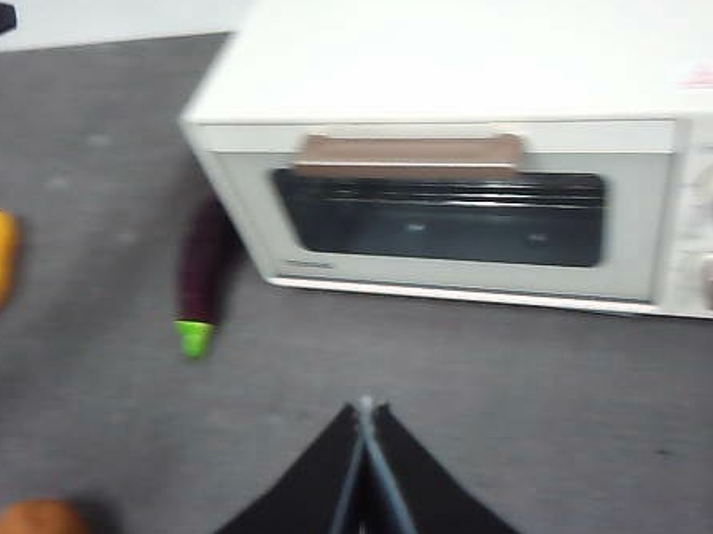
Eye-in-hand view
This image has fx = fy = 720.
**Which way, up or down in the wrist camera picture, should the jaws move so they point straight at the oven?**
up

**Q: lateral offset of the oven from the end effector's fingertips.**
85 mm to the right

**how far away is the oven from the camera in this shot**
416 mm

